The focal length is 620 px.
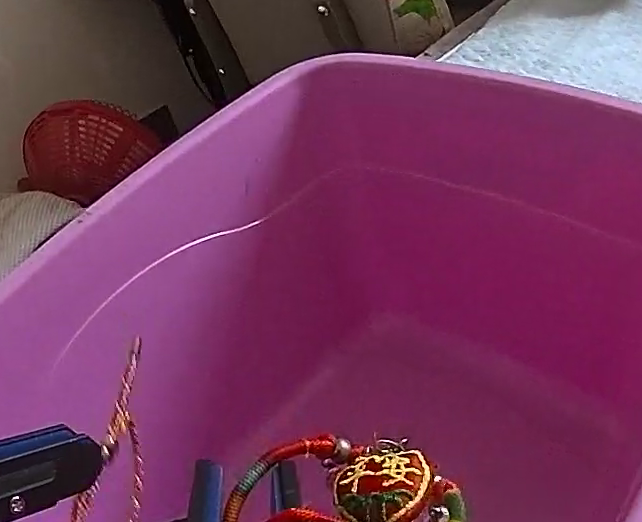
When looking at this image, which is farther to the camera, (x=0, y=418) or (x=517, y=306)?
(x=517, y=306)

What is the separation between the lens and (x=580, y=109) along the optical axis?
0.834 ft

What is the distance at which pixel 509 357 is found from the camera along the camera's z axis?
14.40 inches

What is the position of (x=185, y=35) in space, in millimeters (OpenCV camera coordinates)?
(-250, -446, 1125)

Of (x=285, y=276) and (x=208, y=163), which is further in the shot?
(x=285, y=276)

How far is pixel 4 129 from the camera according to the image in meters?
1.101

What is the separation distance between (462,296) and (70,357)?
0.227 metres

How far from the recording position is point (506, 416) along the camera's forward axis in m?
0.348

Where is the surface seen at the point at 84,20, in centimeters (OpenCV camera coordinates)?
(-47.3, -51.7, 115.0)

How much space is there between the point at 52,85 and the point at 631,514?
4.192 feet

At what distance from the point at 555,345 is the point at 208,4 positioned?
2.670 feet

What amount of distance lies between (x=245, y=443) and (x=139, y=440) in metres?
0.080

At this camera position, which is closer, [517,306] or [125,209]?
[125,209]

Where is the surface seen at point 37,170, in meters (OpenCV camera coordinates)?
(-0.518, -0.181, 1.050)

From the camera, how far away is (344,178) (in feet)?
1.180

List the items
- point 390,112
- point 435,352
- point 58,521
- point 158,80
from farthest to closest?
point 158,80
point 435,352
point 390,112
point 58,521

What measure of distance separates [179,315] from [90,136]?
2.549 ft

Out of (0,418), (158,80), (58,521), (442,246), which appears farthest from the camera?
(158,80)

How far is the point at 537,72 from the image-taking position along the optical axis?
63.7cm

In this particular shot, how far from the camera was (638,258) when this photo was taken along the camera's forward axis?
0.268 m

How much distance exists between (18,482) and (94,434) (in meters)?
0.142

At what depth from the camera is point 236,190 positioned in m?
0.317

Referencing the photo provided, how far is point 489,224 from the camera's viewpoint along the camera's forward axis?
0.324m
